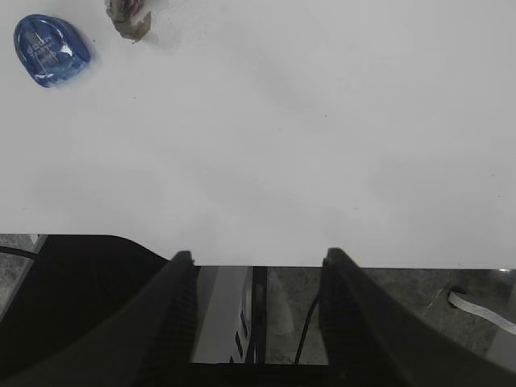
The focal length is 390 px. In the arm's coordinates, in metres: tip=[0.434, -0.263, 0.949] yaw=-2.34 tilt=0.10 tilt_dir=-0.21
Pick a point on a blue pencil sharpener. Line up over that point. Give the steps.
Blue pencil sharpener: pixel (52, 52)
Spot straight below the gripper: (263, 137)
Error right in the picture ≈ -0.129 m
Error up in the picture ≈ 0.054 m
Picture right, in the arm's axes = (cos(yaw), sin(yaw)) = (cos(-2.34), sin(-2.34)) = (-0.696, -0.718)
Picture up, in the arm's axes = (-sin(yaw), cos(yaw)) = (0.718, -0.696)
Move = error right · picture right + error up · picture up = -0.129 · (-0.696, -0.718) + 0.054 · (0.718, -0.696) = (0.129, 0.055) m
New position = tip + move = (0.434, -0.263) + (0.129, 0.055) = (0.563, -0.208) m
Length of the move = √(0.129² + 0.055²) = 0.140 m
Lined up already (within 0.02 m)? 0.140 ≥ 0.02, so no
